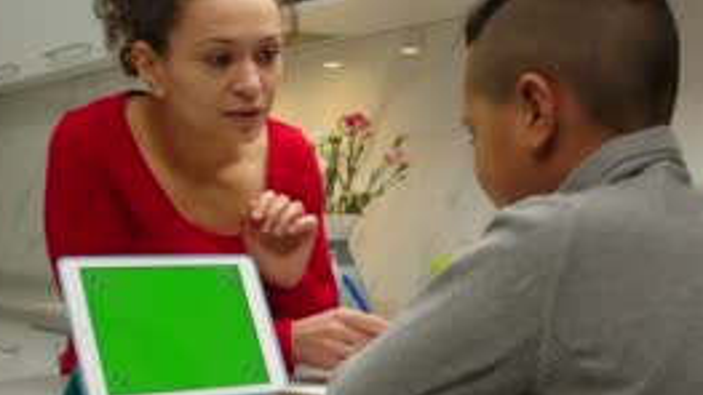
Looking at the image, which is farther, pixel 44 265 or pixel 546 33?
pixel 44 265

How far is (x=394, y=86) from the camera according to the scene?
2599 millimetres

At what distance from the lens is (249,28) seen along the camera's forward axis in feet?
4.42

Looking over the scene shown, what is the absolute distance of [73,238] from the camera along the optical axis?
1375mm

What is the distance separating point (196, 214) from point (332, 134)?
1362 mm

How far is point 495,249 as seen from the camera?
2.85 ft

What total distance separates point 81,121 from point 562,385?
735mm

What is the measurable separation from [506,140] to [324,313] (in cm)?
38

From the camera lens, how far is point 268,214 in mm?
1343

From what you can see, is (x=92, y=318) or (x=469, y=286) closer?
(x=469, y=286)

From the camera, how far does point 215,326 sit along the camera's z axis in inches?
48.8

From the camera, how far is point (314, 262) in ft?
4.84

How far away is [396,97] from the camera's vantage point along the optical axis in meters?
2.59

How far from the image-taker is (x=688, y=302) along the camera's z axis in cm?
85

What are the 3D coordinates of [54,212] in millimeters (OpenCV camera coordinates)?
(-327, 17, 1380)

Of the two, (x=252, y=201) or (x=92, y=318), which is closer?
(x=92, y=318)

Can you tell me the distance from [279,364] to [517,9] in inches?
18.0

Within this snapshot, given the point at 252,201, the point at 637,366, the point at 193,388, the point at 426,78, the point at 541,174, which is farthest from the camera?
the point at 426,78

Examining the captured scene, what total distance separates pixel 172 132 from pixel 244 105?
0.13 meters

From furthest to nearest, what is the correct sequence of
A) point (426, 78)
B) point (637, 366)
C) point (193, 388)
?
point (426, 78) → point (193, 388) → point (637, 366)

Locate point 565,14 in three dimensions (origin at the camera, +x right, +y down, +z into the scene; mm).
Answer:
(165, -141, 964)

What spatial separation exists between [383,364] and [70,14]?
249 cm

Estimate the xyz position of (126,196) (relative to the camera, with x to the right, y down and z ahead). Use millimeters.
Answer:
(-249, -1, 1387)
